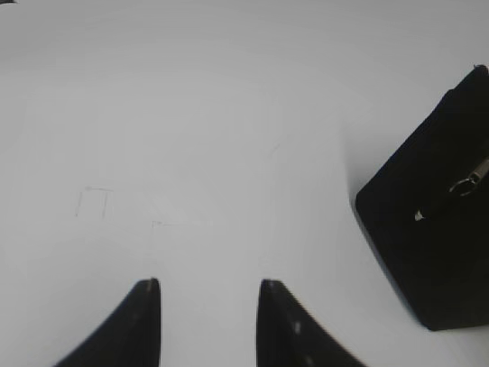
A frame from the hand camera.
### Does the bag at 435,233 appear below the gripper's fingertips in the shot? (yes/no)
no

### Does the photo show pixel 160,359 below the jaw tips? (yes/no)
yes

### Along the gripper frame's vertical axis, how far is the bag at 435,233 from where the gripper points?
5.9 cm down

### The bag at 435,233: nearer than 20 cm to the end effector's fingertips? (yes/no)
no

